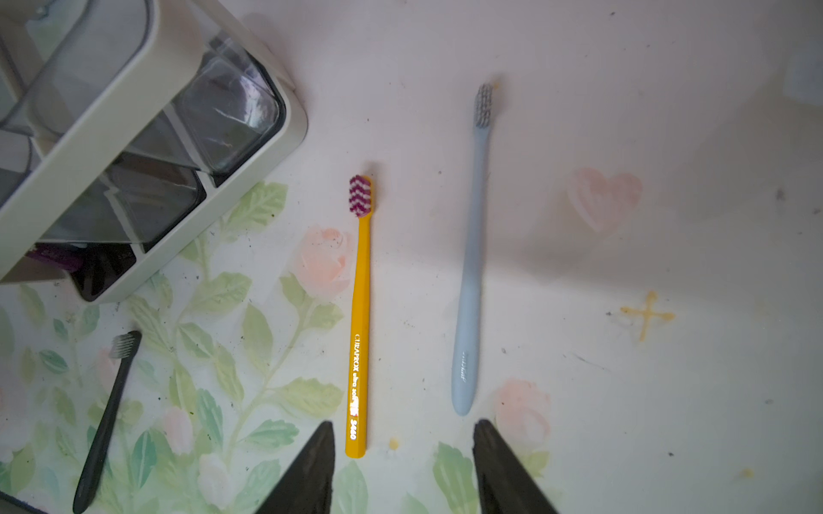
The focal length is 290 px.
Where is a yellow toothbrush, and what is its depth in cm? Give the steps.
Pixel: (361, 202)
Endpoints: (356, 458), (361, 175)
Size in pixels = sqrt((361 - 356)**2 + (458 - 175)**2) = 283 px
Actual size ~ 17.6 cm
Depth = focal length * actual size / size in pixels = 290 * 17.6 / 283 = 18.0 cm
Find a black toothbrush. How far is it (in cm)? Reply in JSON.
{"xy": [127, 343], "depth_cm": 24.5}
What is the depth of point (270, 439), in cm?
22.4
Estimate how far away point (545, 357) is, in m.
0.177
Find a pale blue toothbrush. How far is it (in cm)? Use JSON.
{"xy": [467, 336], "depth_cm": 18.5}
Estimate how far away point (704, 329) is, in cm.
15.9
